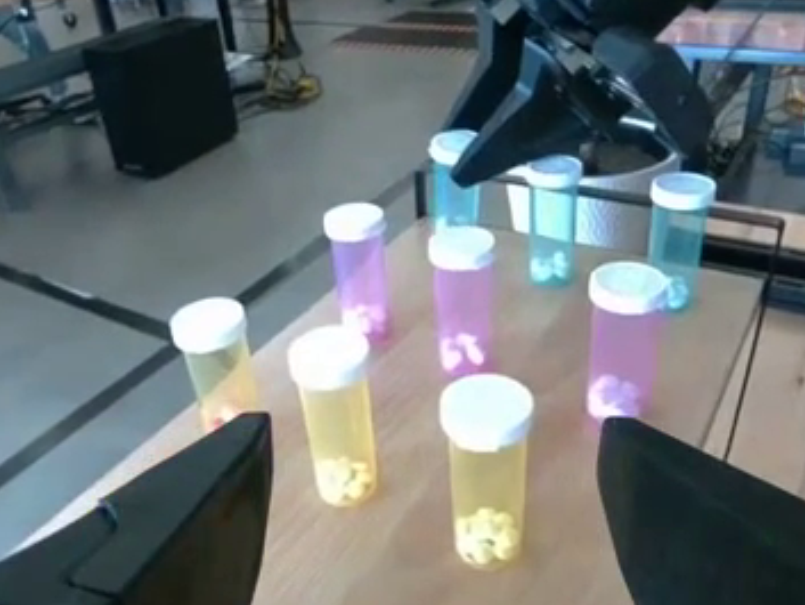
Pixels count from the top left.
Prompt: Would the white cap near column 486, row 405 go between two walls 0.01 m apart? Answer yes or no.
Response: no

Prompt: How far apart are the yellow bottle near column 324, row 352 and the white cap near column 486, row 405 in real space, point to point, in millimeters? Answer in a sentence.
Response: The real-world distance between the yellow bottle near column 324, row 352 and the white cap near column 486, row 405 is approximately 58 mm.

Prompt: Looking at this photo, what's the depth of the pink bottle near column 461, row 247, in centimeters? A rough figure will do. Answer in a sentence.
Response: Relative to the camera, the pink bottle near column 461, row 247 sits at a depth of 30 cm.

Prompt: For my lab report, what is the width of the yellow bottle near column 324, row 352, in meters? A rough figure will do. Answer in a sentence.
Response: A grasp on the yellow bottle near column 324, row 352 requires a jaw opening of about 0.02 m.

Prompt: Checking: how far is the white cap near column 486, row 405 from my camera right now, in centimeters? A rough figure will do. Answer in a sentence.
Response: The estimated depth of the white cap near column 486, row 405 from the camera is 21 cm.

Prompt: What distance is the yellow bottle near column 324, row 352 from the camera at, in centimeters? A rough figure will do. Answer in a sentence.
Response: The yellow bottle near column 324, row 352 has a depth from the camera of 24 cm.

